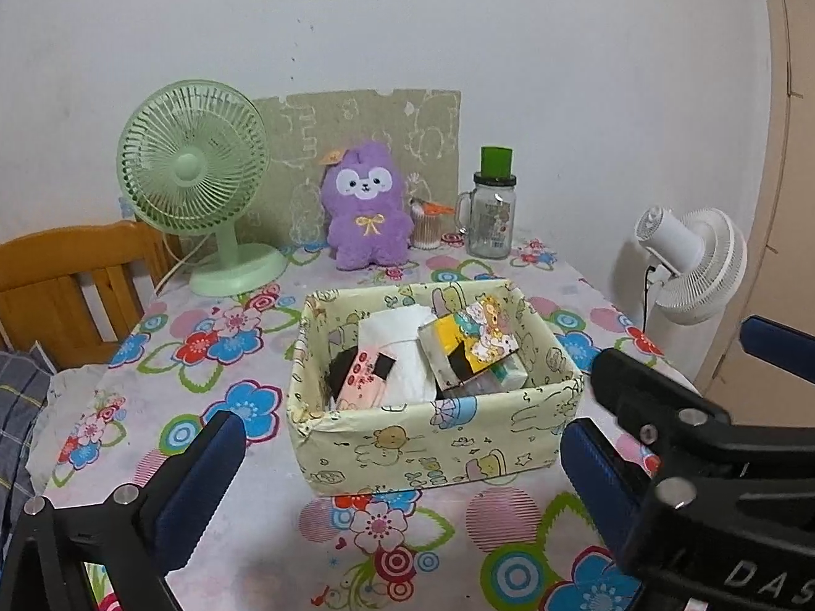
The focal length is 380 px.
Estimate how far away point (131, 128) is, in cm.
35.5
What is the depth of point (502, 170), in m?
0.567
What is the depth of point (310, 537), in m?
0.234
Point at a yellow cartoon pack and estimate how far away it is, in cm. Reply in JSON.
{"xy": [475, 335], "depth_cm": 27.7}
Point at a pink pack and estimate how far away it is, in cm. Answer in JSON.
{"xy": [363, 378], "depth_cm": 29.8}
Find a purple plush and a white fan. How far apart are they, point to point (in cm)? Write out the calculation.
Purple plush: at (367, 215), depth ≈ 58.2 cm
White fan: at (700, 264), depth ≈ 63.5 cm
Gap across the image ≈ 70.6 cm
Depth gap = 63.5 − 58.2 = 5.3 cm
Total distance = √(gap across the image² + depth gap²) = √(70.6² + 5.3²) = 70.8 cm
